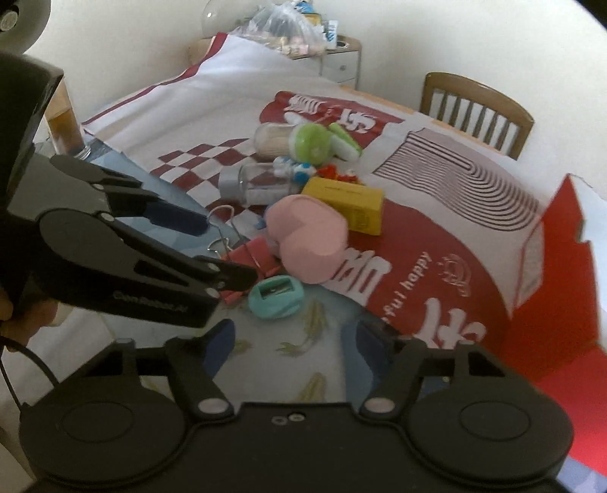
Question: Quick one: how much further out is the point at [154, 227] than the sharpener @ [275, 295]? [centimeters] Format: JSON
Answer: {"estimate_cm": 6.7}

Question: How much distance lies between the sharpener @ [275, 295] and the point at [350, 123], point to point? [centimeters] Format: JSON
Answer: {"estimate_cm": 33.5}

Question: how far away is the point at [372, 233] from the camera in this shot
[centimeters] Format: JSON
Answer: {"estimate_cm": 24.8}

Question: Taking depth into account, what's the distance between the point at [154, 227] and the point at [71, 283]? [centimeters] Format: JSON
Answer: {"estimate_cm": 20.1}

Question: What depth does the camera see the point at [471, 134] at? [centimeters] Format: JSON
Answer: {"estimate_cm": 90.4}

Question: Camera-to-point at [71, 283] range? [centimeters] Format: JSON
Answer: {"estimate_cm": 7.5}

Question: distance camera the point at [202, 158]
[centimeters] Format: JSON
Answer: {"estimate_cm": 33.1}

